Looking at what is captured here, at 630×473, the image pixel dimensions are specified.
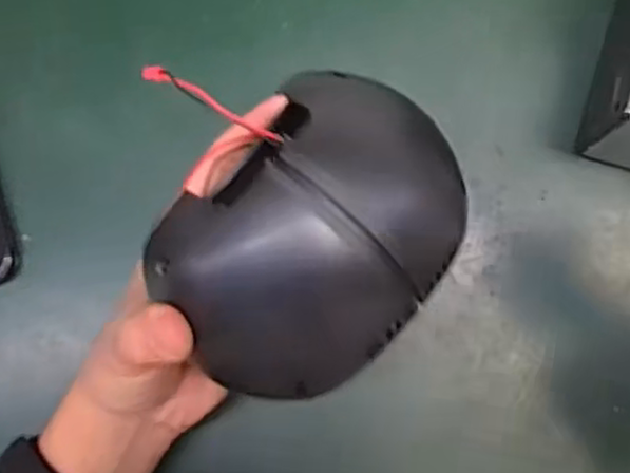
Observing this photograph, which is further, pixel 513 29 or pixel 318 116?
pixel 513 29

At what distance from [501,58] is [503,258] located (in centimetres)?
10.5

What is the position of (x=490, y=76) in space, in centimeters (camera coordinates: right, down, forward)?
(9.2, -8.4, 40.5)

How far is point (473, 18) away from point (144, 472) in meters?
0.287

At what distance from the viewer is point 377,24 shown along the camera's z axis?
416mm

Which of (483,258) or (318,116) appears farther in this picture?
(483,258)

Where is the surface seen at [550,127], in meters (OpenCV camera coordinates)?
(0.121, -0.056, 0.400)

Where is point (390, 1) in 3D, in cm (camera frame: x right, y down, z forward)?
(4.1, -12.7, 41.7)

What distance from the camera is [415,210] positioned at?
0.267m

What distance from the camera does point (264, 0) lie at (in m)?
0.418

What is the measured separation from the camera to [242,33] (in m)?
0.414

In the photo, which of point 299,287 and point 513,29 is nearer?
point 299,287

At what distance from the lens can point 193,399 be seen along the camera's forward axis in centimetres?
36.3

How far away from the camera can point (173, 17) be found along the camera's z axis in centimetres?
41.9

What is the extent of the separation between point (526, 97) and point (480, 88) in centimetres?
2.4

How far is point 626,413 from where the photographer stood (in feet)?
1.274

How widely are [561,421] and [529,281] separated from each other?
73 millimetres

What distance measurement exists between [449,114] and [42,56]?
22.0 centimetres

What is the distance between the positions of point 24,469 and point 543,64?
322mm

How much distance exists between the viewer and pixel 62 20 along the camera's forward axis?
418 millimetres

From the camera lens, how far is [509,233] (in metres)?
0.402
